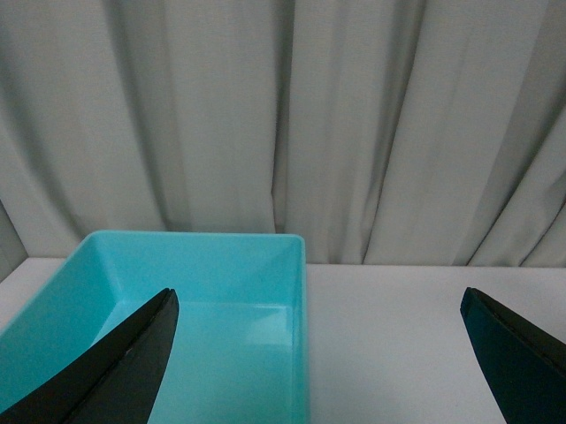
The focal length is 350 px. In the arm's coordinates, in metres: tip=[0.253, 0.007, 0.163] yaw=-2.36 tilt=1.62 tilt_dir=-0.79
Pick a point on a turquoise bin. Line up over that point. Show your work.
Turquoise bin: at (239, 364)
Going straight down, the gripper lands: below the image
Gap right in the image ≈ -0.050 m
Gap up in the image ≈ 0.177 m
Image right, in the arm's axes = (cos(yaw), sin(yaw)) = (cos(-2.36), sin(-2.36)) = (-0.710, -0.704)
Image up, in the arm's axes = (-sin(yaw), cos(yaw)) = (0.704, -0.710)
Move = gap right * image right + gap up * image up = -0.050 * (-0.710, -0.704) + 0.177 * (0.704, -0.710) = (0.160, -0.090) m
Target = tip + move = (0.253, 0.007) + (0.160, -0.090) = (0.413, -0.083) m
Distance to move = sqrt(0.160^2 + (-0.090)^2) = 0.184 m
Lined up before moving (within 0.02 m)? 0.184 >= 0.02, so no
